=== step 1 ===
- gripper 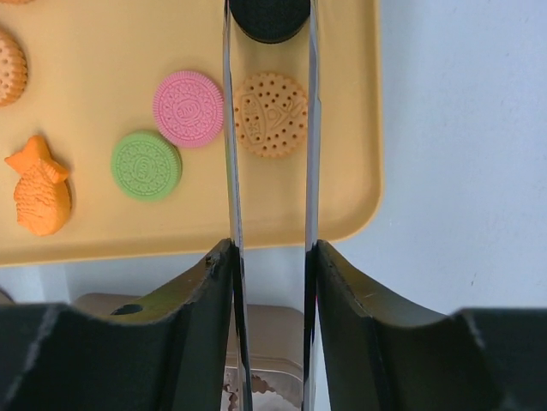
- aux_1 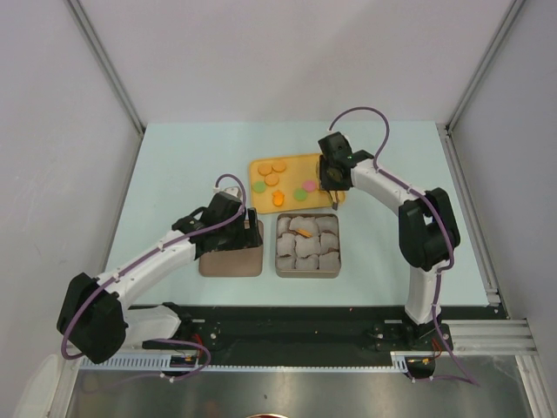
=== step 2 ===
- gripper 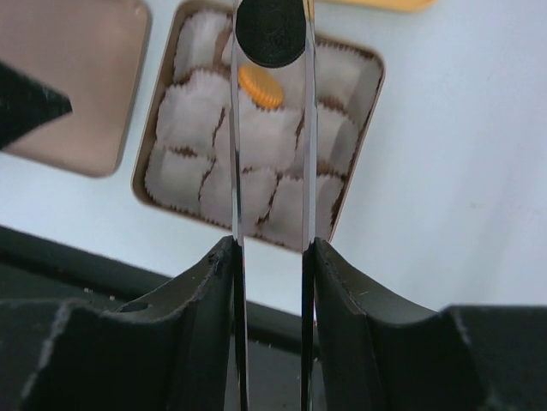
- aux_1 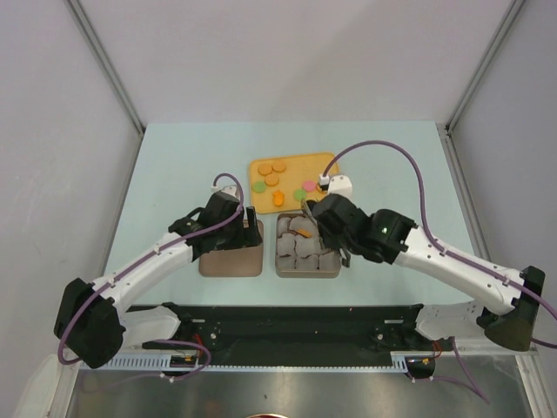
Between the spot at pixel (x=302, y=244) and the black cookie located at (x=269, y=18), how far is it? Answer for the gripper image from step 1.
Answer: 129 millimeters or so.
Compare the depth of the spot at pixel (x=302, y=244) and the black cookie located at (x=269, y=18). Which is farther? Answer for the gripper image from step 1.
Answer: Farther: the spot at pixel (x=302, y=244)
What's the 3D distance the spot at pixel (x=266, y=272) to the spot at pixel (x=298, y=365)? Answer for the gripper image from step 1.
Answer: Roughly 65 millimeters in a straight line.
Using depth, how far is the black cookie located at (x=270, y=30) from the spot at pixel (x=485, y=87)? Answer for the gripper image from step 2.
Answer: My estimate is 280 millimeters.
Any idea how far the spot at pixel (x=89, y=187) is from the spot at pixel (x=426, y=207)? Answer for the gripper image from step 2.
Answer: The distance is about 349 millimeters.
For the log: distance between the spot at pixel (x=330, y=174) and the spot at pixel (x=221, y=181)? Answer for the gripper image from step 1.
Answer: That's roughly 69 millimeters.
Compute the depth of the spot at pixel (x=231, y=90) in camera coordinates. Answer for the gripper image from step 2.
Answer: That's 297 millimeters.
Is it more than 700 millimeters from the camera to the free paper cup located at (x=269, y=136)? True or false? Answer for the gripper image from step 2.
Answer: False.
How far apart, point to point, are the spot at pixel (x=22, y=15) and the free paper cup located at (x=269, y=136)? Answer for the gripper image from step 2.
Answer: They're about 279 millimeters apart.
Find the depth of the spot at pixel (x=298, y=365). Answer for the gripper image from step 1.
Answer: About 189 millimeters.
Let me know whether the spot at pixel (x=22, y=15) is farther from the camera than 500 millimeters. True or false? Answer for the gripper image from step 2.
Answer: False.
